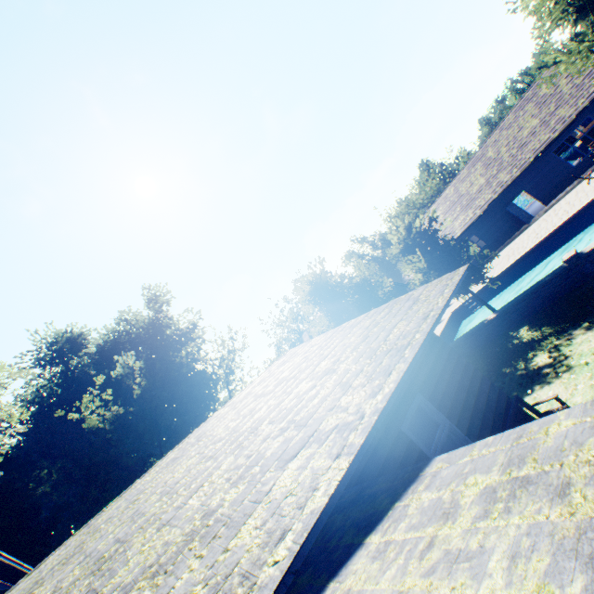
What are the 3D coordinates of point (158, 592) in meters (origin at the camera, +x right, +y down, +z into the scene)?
(-1.36, 2.89, 2.90)

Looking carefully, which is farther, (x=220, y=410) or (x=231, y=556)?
(x=220, y=410)

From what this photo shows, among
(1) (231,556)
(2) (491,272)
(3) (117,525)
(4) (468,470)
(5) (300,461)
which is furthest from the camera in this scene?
(2) (491,272)

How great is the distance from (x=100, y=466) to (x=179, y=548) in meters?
33.3

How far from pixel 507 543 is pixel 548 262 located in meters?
22.7

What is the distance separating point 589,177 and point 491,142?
12.3 metres

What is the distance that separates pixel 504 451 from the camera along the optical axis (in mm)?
2031

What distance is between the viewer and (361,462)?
466 centimetres

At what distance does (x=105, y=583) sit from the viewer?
12.3ft

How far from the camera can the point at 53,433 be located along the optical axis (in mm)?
34781

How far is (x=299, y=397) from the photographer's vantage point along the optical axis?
5.73 m

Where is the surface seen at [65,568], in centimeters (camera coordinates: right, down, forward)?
(-403, 473, 517)

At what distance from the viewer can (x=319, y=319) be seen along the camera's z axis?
1791 cm

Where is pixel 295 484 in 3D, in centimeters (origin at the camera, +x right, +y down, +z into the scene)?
(-1, 197, 312)

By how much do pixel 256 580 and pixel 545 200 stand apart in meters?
32.4

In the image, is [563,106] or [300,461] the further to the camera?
[563,106]

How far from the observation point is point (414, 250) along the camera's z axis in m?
13.8

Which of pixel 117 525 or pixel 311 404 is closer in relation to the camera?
pixel 311 404

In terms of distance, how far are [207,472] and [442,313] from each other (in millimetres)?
5021

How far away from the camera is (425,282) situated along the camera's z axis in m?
13.0

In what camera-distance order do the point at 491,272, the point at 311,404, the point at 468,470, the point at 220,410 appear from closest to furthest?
the point at 468,470, the point at 311,404, the point at 220,410, the point at 491,272

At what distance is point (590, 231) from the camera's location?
54.7 ft

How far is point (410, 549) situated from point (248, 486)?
2493 mm
